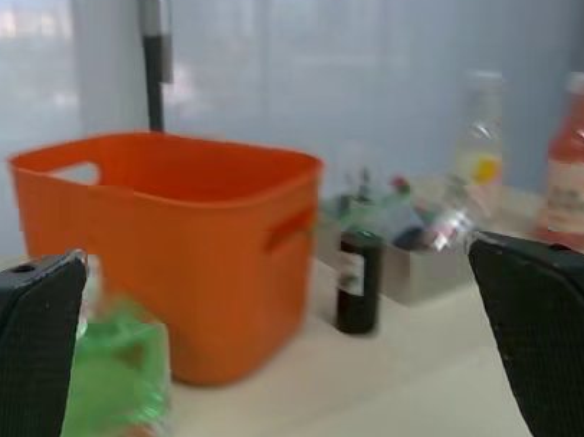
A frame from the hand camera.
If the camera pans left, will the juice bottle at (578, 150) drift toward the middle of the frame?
No
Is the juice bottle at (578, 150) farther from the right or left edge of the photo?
Left
